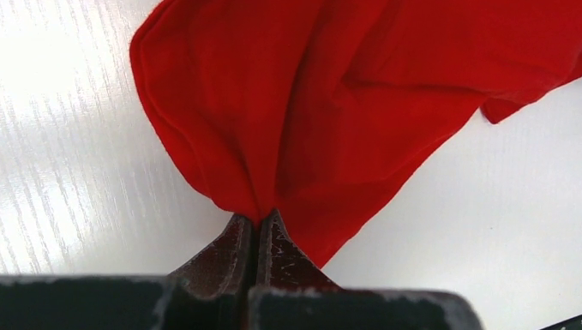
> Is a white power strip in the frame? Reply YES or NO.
NO.
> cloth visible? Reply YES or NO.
YES.
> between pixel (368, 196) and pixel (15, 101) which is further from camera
Pixel (368, 196).
